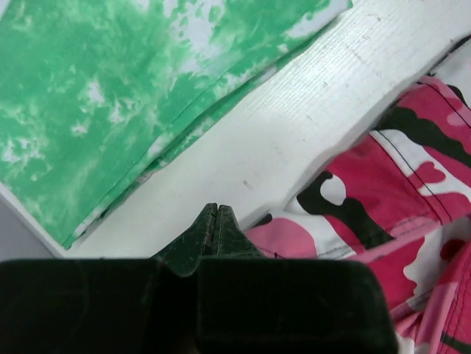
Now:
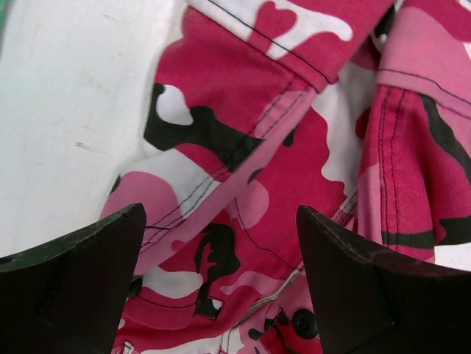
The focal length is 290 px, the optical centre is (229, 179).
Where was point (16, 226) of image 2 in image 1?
[167, 217]
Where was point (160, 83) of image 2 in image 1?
[331, 172]
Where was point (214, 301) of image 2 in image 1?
hidden
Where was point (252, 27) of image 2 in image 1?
[414, 171]
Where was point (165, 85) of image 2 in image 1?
[334, 175]
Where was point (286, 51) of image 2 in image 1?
[431, 194]
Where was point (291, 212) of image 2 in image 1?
hidden
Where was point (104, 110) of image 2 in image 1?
[275, 168]
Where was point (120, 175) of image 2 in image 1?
[271, 215]
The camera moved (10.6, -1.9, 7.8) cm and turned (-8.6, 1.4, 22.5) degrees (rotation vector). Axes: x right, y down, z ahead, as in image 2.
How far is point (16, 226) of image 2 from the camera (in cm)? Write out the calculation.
In image 1: (167, 217)
Lens distortion: small
With the camera's turn undone = (167, 217) rotated by (8.6, -1.4, -22.5) degrees = (171, 196)
Parallax in x = 171 - 16 = 155 px
Pixels from centre = 171 - 229 = -58 px
Depth = (focal length * move right - pixels from centre * move ahead) / parallax = (290 * 10.6 - (-58) * 7.8) / 155 = (3074 - (-452.4)) / 155 = 3526.4 / 155 = 22.8 cm
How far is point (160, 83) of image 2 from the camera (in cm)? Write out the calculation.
In image 1: (331, 172)
Lens distortion: small
With the camera's turn undone = (331, 172) rotated by (8.6, -1.4, -22.5) degrees = (307, 91)
Parallax in x = 307 - 160 = 147 px
Pixels from centre = 307 - 229 = 78 px
Depth = (focal length * move right - pixels from centre * move ahead) / parallax = (290 * 10.6 - 78 * 7.8) / 147 = (3074 - 608.4) / 147 = 2465.6 / 147 = 16.8 cm
